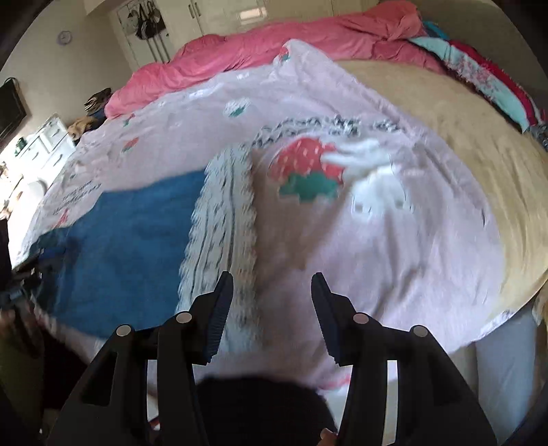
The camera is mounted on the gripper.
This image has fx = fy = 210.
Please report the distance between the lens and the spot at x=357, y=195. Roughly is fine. Roughly 7 inches.
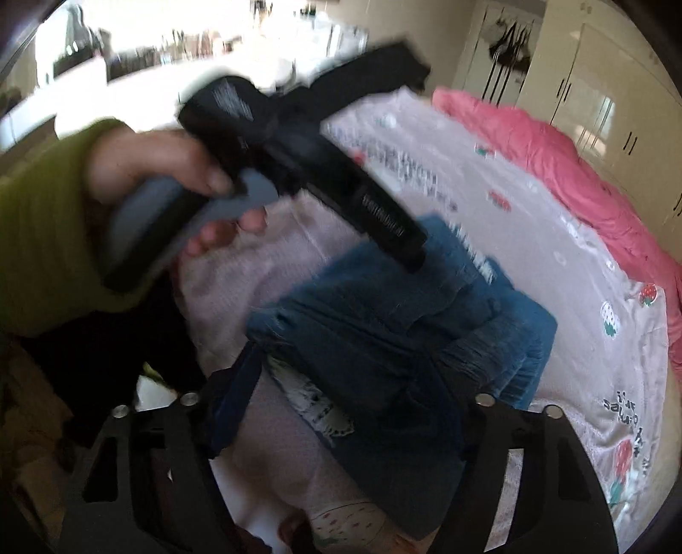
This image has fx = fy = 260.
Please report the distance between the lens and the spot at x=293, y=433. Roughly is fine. Roughly 6 inches.
